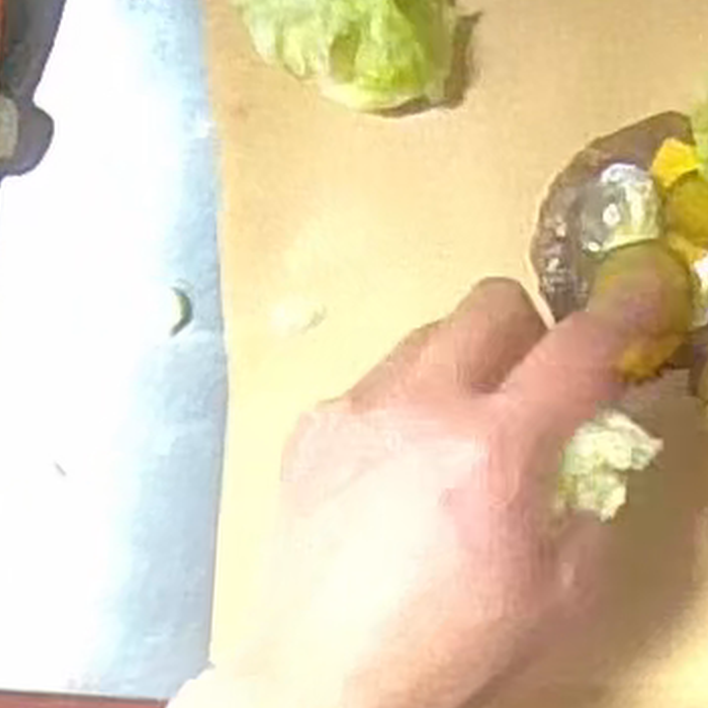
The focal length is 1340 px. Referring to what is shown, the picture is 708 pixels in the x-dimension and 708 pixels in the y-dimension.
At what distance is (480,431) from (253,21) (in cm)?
17.2

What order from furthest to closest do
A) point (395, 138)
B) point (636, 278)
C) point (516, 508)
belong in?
point (395, 138) → point (636, 278) → point (516, 508)

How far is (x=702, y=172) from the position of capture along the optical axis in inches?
17.16

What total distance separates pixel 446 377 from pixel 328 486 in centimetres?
4.7

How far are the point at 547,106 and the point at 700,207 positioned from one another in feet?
0.231

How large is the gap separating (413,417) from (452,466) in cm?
2.0

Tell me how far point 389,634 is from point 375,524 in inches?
1.21

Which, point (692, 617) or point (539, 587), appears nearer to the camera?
point (539, 587)

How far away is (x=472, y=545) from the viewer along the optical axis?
37.5 centimetres

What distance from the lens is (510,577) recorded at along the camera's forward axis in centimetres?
37.9

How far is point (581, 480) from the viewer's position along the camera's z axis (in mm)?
393

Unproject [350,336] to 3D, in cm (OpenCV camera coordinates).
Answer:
(-0.1, -0.6, 48.3)

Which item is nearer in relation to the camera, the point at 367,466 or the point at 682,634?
the point at 367,466

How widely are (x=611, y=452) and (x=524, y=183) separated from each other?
0.413ft

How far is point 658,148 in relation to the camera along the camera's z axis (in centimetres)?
44.2

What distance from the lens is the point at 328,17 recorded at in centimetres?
44.0

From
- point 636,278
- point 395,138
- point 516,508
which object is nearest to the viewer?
point 516,508

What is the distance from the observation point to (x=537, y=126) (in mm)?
473

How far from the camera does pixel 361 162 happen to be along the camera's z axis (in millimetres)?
478

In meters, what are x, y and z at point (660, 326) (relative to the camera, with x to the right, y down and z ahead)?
(0.100, -0.009, 0.435)

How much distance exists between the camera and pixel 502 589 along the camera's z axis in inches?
14.87

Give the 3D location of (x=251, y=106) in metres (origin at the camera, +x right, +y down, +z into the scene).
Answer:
(-0.037, -0.089, 0.483)

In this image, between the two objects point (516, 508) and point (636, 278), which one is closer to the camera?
point (516, 508)
